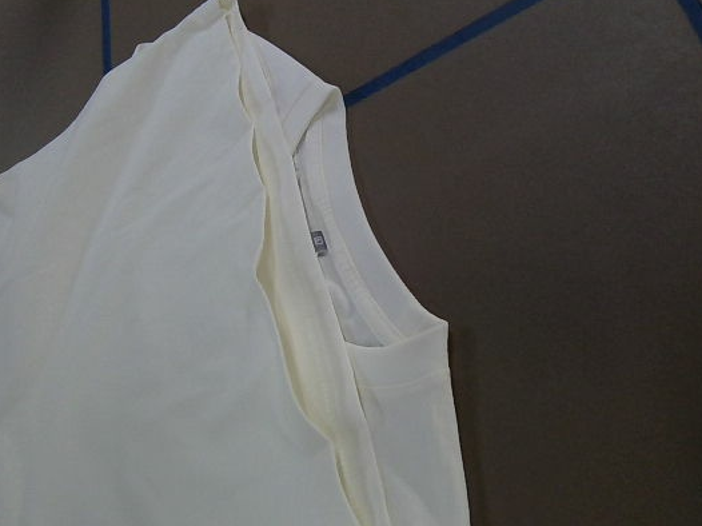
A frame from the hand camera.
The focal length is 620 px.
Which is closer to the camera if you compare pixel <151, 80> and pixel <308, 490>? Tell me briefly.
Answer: Pixel <308, 490> is closer to the camera.
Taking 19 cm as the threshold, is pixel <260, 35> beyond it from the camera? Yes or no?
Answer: Yes.
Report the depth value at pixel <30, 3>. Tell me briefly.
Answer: It's 64.6 cm away.
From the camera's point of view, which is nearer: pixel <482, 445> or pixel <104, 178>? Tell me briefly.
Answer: pixel <482, 445>
